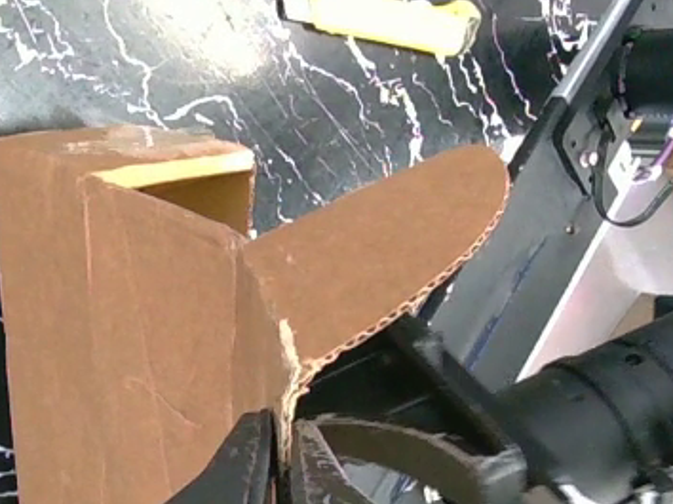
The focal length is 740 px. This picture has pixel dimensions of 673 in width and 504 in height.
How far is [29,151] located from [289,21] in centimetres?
19.7

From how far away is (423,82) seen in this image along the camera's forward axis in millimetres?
474

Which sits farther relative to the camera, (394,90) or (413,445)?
(394,90)

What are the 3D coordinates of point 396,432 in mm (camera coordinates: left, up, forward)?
(-15, -47, 188)

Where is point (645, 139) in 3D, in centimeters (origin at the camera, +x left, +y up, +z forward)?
(-26.0, 9.3, 65.4)

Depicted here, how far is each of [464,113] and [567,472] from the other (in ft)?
1.069

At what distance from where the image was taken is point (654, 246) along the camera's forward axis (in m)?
0.704

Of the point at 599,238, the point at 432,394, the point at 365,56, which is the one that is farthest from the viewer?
the point at 599,238

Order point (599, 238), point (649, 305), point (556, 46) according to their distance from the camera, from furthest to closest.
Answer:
point (649, 305), point (599, 238), point (556, 46)

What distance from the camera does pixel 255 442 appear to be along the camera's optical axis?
0.121m

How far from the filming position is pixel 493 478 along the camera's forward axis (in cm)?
16.8

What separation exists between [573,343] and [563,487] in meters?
0.464

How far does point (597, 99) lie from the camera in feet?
1.931

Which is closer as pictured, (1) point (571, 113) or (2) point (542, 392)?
(2) point (542, 392)

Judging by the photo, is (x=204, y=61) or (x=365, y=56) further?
(x=365, y=56)

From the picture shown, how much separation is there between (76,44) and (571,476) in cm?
26.4

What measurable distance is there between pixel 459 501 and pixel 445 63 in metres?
0.359

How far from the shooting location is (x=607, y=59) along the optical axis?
0.591 metres

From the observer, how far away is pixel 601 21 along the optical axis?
59.5 centimetres

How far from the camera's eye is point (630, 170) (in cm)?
65.3

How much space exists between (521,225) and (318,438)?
459mm

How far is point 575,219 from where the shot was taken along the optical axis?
1.990 ft

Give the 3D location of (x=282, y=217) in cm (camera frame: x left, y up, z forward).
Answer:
(3.0, 1.8, 41.5)
